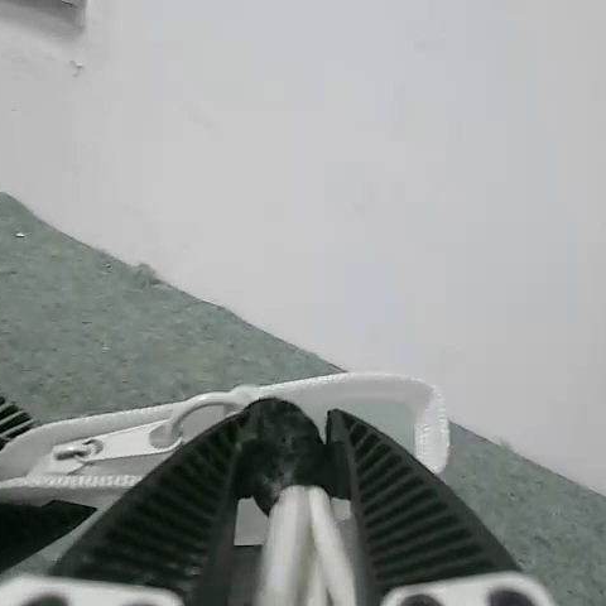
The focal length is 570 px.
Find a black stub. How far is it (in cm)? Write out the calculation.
Location: (287, 453)
Opposite edges: (244, 456), (327, 456)
Span in pixels = 327 − 244 = 83 px
Physical span ≈ 1.7 cm
Distance = focal length × physical span ÷ span in pixels = 570 × 1.7 ÷ 83 = 11.7 cm
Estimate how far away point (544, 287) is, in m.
0.460
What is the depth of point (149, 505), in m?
0.091
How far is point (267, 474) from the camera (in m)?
0.112
